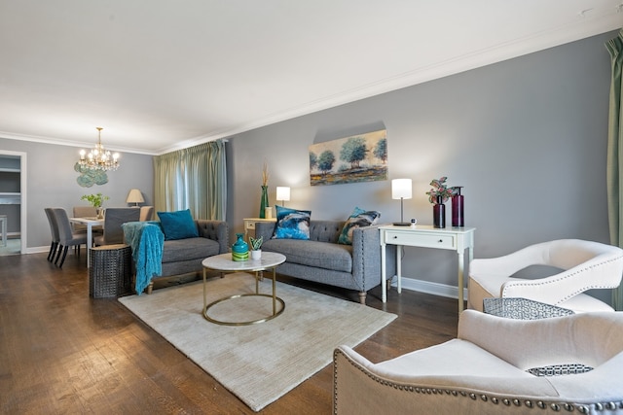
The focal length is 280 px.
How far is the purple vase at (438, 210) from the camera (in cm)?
268.0
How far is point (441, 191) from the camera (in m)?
2.676
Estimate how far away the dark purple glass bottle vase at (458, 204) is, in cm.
265.6
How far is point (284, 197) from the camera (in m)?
4.207
